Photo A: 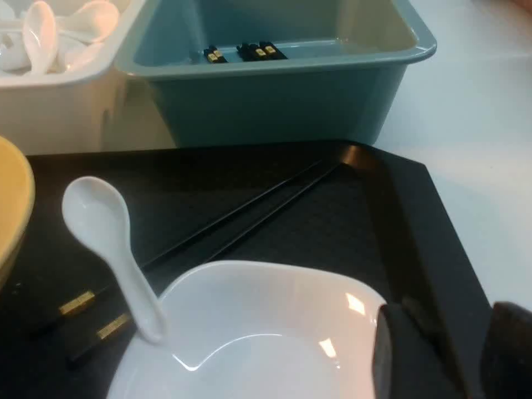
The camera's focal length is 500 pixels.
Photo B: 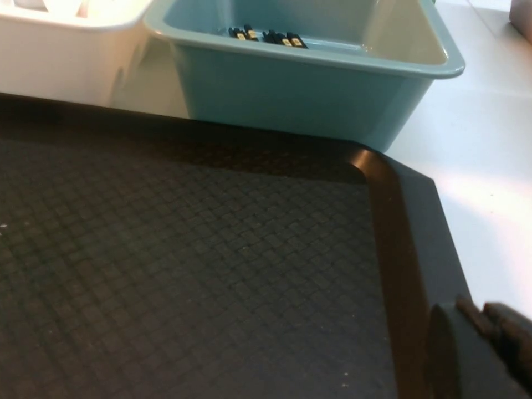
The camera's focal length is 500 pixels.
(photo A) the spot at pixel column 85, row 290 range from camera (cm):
31.4
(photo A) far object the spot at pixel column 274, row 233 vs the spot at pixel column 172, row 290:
spot at pixel column 274, row 233
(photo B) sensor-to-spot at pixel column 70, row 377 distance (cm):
24.0
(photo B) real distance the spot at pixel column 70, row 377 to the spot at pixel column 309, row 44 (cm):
47.6
